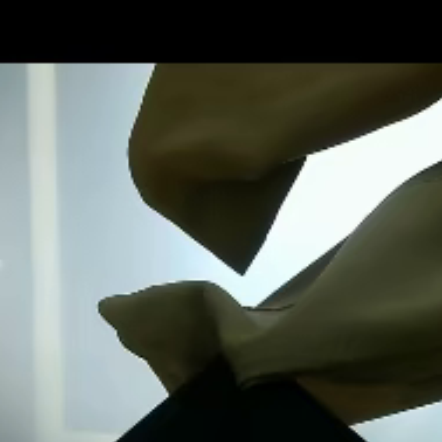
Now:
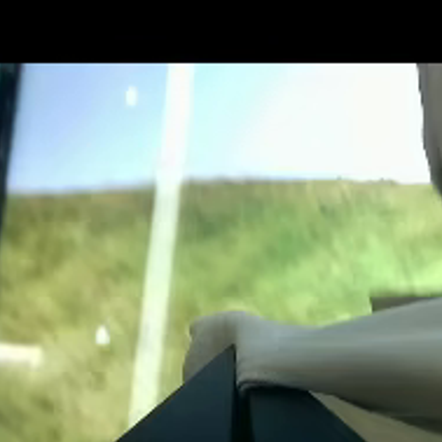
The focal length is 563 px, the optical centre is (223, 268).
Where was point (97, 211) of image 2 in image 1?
out of view
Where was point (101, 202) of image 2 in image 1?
out of view
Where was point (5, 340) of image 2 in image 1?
out of view
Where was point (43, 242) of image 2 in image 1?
out of view
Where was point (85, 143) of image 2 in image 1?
out of view
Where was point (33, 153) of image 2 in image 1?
out of view
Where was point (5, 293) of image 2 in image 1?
out of view
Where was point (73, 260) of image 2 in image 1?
out of view
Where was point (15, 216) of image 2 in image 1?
out of view
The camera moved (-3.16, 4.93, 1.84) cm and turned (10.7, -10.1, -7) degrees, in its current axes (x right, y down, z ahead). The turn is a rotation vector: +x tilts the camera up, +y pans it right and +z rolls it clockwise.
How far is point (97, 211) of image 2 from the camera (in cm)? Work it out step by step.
In image 1: out of view, so can't triangulate
Depth ≈ 45.9 cm
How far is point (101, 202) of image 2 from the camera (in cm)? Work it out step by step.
In image 1: out of view, so can't triangulate
Depth ≈ 45.7 cm
